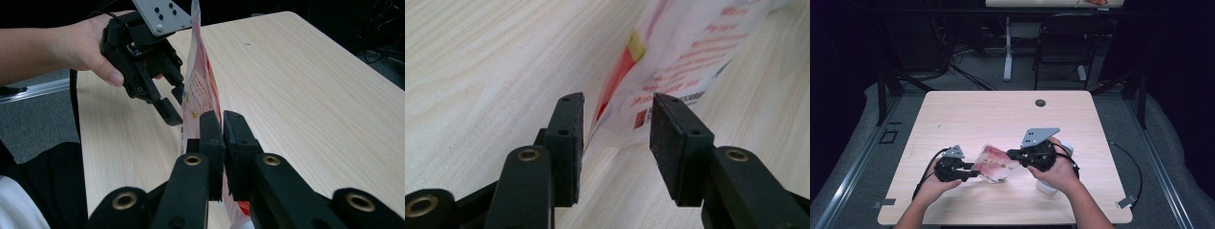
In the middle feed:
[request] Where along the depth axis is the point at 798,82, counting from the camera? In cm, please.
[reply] 22.3 cm.
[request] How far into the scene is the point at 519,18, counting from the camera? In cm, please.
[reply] 19.3 cm.
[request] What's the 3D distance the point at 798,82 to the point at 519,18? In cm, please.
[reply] 23.2 cm.
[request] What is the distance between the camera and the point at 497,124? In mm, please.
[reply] 156 mm.
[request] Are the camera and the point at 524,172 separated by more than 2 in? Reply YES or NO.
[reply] YES.
